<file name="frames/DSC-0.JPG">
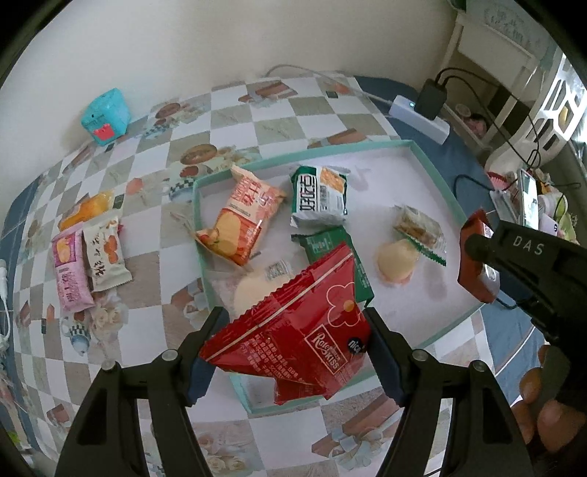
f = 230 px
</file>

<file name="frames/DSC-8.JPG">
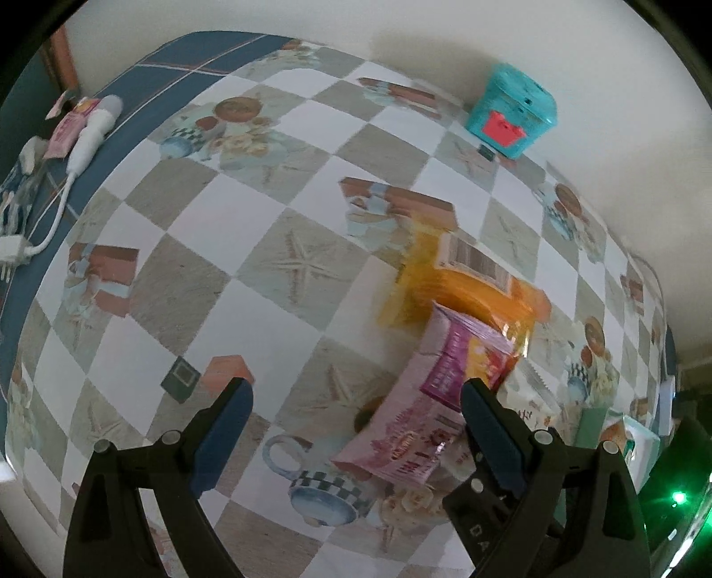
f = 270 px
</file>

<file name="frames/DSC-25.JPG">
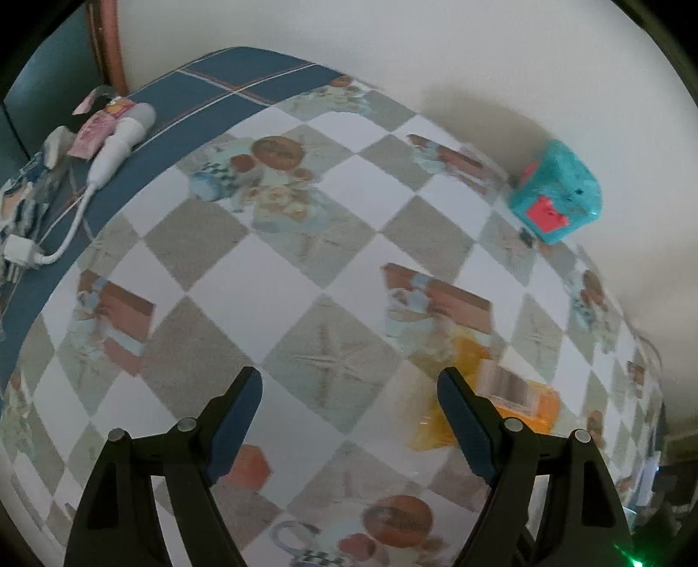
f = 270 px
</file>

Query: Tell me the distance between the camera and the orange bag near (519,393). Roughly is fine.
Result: Around 12 cm.
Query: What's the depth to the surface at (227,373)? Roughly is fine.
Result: Roughly 14 cm from the viewpoint.
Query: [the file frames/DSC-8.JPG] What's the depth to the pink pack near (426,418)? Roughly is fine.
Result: 12 cm from the camera.
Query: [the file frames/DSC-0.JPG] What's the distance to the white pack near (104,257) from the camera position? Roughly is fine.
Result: Maybe 18 cm.
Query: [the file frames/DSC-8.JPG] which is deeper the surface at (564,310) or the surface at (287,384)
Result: The more distant is the surface at (564,310).
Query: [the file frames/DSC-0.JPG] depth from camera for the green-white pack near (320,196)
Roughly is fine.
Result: It's 21 cm away.
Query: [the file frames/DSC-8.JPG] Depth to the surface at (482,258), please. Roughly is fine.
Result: Somewhere near 14 cm.
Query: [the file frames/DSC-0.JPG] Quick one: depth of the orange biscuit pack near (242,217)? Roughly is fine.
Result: I'd estimate 19 cm.
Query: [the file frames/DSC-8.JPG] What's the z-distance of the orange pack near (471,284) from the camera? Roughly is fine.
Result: 14 cm or so.
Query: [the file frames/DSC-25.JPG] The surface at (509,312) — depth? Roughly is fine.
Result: Roughly 19 cm.
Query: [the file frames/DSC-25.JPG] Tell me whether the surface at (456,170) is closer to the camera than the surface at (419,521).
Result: no
